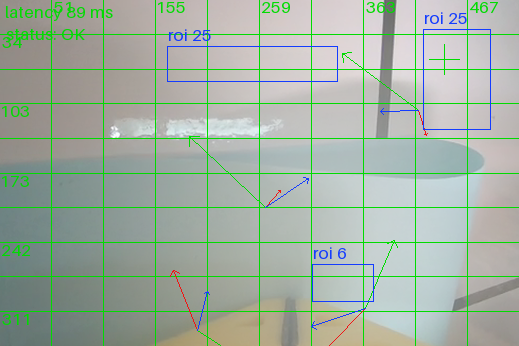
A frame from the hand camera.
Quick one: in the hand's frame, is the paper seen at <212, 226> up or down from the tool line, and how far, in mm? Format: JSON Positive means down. {"down_mm": -25}
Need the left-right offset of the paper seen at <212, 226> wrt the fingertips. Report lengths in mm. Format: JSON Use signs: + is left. {"left_mm": 15}
